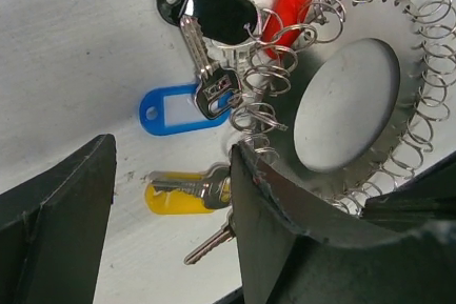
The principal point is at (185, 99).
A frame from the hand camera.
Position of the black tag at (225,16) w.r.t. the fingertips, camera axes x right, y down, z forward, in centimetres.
(2.3, -5.4, 3.3)
